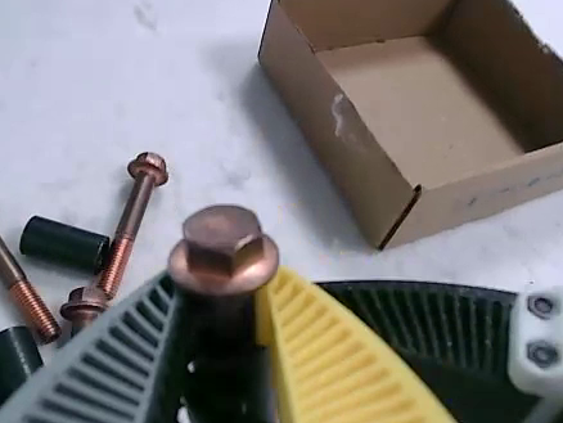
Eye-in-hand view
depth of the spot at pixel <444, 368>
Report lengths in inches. 4.7
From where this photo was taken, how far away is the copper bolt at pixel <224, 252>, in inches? 4.4
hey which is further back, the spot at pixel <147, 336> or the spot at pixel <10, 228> spot at pixel <10, 228>
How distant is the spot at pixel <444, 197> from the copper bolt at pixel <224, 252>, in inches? 7.2
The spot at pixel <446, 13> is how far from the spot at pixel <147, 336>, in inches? 14.3
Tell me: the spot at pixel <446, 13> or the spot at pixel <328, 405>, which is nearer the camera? spot at pixel <328, 405>
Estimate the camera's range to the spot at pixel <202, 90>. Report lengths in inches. 13.1
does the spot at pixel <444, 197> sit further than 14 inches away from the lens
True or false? False.
